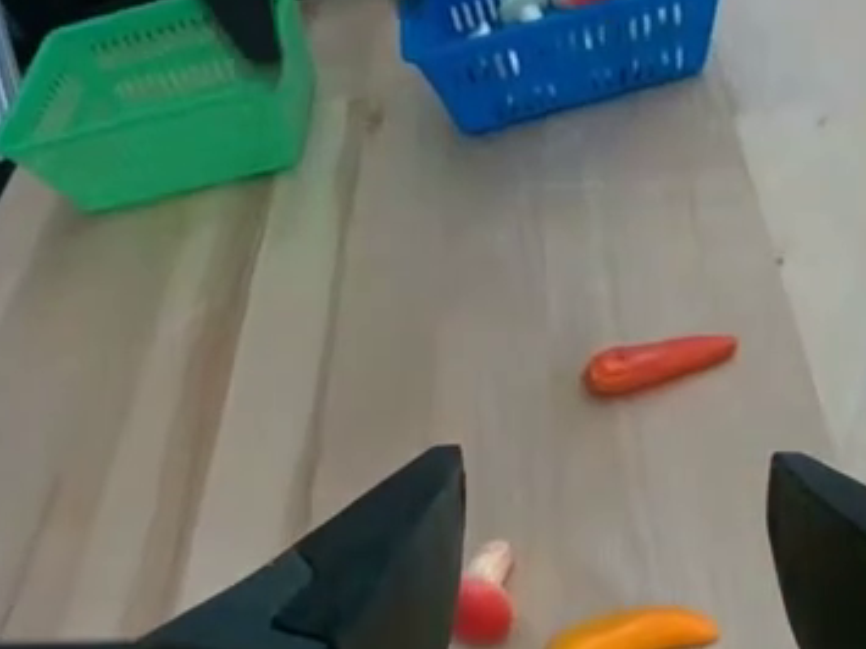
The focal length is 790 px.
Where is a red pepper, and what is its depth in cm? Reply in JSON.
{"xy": [657, 362], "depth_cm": 28.6}
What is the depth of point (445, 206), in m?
0.375
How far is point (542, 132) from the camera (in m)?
0.391
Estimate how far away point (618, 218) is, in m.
0.345
